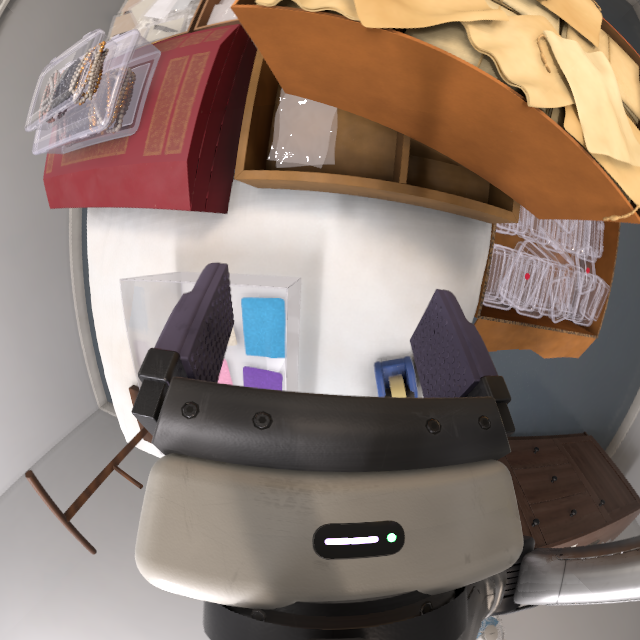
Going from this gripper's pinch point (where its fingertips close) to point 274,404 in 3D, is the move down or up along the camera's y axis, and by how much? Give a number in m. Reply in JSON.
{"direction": "down", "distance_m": 0.027}

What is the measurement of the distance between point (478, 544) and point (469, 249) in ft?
1.252

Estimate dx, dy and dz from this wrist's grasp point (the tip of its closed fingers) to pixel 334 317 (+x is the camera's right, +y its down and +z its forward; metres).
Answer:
(0.016, 0.003, 0.270)

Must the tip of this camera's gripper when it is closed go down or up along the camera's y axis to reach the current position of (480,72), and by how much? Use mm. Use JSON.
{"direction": "up", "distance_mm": 135}

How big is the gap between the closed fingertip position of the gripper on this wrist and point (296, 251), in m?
0.267

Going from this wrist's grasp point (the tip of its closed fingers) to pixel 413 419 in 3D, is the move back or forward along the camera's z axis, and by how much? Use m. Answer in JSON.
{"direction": "back", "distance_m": 0.066}

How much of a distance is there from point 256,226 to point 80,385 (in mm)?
1974

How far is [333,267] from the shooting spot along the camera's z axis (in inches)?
14.95

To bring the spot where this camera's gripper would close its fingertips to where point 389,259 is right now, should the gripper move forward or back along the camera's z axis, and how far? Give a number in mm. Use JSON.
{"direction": "forward", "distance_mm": 235}

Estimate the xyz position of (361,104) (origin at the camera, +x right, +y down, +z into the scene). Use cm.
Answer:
(4.1, -21.2, 21.2)

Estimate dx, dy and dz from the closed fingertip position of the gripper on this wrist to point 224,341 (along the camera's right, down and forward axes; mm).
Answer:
(-48, 16, -11)

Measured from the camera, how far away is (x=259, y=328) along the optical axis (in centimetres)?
41.6

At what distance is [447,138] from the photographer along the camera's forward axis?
20.2 centimetres

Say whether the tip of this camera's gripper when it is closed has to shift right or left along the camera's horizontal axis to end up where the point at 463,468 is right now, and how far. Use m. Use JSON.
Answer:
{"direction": "right", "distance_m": 0.032}

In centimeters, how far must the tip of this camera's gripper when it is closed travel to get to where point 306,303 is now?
27.2

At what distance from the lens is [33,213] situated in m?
0.845

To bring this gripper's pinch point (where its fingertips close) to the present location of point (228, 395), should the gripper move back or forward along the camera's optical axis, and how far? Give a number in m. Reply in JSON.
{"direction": "back", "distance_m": 0.068}

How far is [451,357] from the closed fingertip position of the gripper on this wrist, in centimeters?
6.0

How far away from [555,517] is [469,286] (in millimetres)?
1257

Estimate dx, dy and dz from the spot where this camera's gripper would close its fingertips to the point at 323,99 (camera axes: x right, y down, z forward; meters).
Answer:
(-0.001, -0.230, 0.099)
